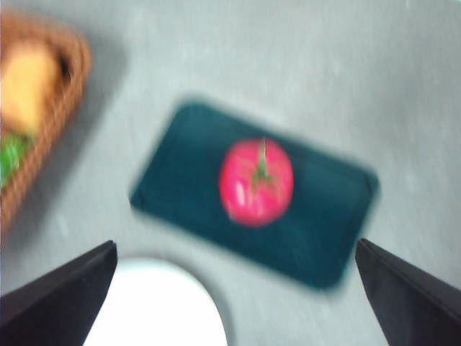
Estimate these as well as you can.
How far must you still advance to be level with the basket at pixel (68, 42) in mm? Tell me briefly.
Still 281 mm.

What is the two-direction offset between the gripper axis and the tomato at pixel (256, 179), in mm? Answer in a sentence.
The gripper should go 20 mm to the right and 52 mm down.

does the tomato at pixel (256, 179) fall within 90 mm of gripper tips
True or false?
false

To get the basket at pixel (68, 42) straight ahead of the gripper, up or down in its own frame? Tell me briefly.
Move the gripper up.

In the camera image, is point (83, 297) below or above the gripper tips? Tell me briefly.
Point (83, 297) appears below the gripper tips in the camera image.

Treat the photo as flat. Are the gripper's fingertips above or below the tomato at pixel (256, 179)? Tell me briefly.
In the photo, the gripper's fingertips are below the tomato at pixel (256, 179).

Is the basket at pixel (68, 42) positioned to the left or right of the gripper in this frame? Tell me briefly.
Hmm, left.

